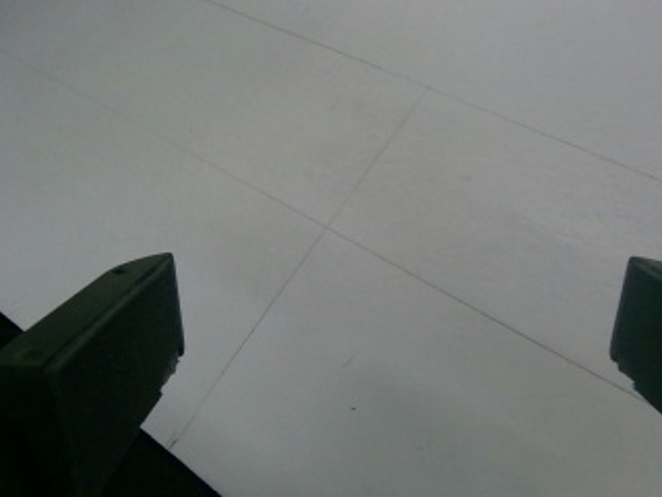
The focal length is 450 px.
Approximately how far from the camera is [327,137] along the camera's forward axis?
0.224 metres

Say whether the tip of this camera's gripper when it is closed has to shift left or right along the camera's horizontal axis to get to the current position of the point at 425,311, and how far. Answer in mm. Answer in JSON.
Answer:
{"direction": "right", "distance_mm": 24}

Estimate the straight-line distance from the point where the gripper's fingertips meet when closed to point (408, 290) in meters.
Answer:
0.078

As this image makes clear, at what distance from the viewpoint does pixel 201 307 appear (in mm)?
197

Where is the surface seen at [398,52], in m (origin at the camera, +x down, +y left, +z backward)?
(-0.106, -0.037, -0.241)

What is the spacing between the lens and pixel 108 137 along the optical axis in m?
0.244

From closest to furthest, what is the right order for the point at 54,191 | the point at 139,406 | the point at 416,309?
the point at 139,406 < the point at 416,309 < the point at 54,191

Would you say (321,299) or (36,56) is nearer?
(321,299)

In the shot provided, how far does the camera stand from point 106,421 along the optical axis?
0.225 feet

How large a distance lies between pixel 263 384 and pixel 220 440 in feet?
0.084

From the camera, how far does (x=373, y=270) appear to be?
193 mm

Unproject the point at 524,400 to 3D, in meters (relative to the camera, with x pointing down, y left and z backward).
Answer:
(0.057, -0.072, -0.163)

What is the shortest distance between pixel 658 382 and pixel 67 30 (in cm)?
34.3

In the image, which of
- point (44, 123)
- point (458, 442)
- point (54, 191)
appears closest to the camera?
point (458, 442)

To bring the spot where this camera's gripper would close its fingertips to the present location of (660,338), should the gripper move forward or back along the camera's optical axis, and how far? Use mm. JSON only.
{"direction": "back", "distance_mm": 38}

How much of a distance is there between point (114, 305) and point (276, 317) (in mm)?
120

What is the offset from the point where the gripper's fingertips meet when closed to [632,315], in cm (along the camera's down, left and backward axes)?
(0.6, -4.1, 3.2)

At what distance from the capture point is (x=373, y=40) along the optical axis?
24.7 cm

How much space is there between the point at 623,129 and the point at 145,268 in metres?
0.215

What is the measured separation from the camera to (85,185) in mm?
233

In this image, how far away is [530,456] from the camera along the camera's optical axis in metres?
0.156

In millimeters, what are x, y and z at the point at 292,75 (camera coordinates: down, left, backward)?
(-94, 20, -244)

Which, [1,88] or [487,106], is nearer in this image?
[487,106]

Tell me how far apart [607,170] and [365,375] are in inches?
5.55

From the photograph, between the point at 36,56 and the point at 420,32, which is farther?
the point at 36,56

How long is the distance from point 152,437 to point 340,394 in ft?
0.247

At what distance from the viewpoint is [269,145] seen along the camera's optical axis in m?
0.227
